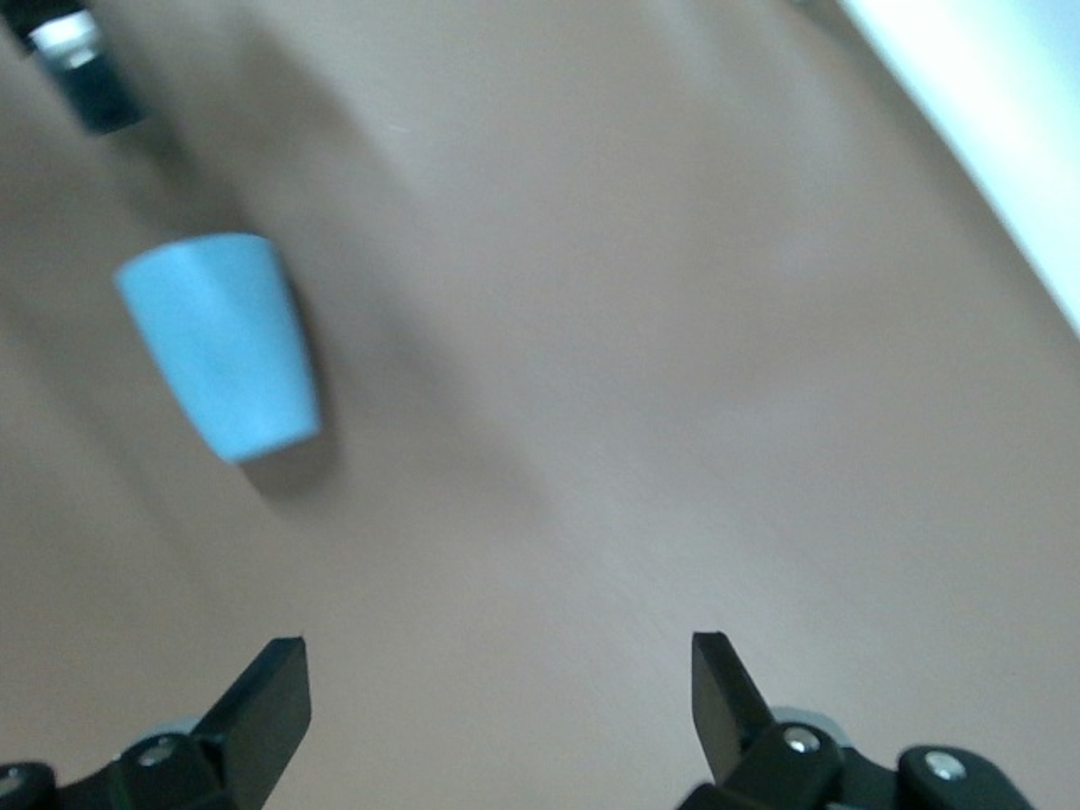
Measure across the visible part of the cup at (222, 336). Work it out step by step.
True size ≈ 10.0 cm
Endpoints: (184, 240), (269, 451)
Apparent size = √((269 − 184)² + (451 − 240)²) = 227 px
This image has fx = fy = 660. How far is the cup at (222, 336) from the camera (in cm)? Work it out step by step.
Distance from the camera = focal length × true size ÷ apparent size = 660 × 10.0 ÷ 227 = 29.1 cm
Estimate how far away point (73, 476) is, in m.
0.38
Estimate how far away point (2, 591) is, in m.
0.37
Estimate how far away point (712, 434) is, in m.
0.39
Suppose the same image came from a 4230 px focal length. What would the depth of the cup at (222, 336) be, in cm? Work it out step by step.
Distance from the camera = focal length × true size ÷ apparent size = 4230 × 10.0 ÷ 227 = 186.3 cm
